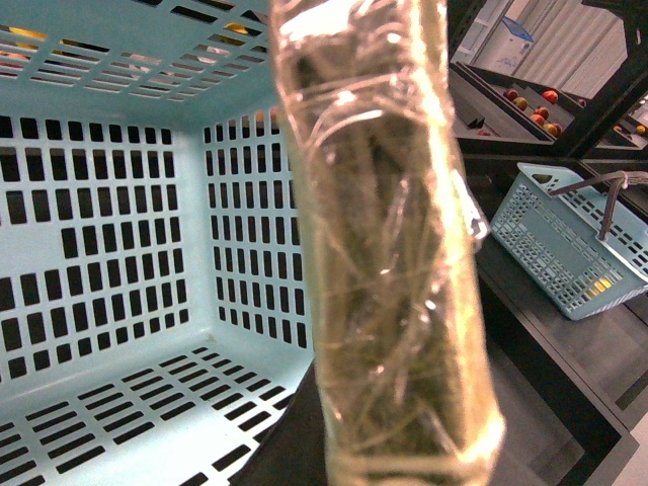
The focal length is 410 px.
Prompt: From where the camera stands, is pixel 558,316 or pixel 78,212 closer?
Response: I'd say pixel 78,212.

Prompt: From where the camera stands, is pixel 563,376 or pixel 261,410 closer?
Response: I'd say pixel 261,410.

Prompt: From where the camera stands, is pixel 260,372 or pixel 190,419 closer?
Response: I'd say pixel 190,419.

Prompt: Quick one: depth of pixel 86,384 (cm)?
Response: Approximately 30.6 cm.

